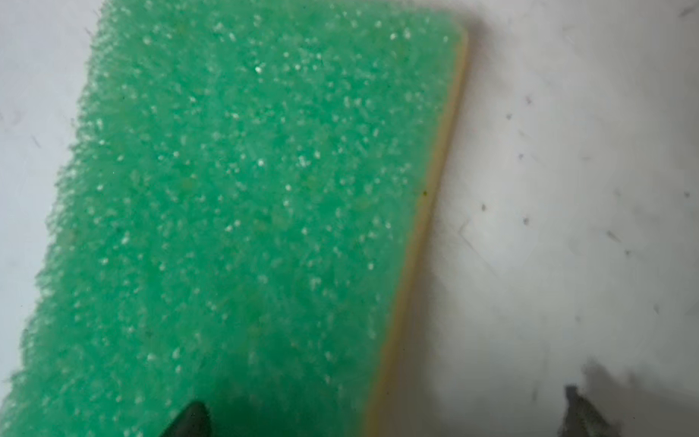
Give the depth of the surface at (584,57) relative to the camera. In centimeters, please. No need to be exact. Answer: 10 centimeters
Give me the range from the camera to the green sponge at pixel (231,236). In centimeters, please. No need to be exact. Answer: 10 centimeters
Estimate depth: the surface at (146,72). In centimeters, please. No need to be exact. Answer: 10 centimeters
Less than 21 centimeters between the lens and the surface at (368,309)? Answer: yes
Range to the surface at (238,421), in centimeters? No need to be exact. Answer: 10 centimeters
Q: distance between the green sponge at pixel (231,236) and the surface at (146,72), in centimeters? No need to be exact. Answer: 3 centimeters
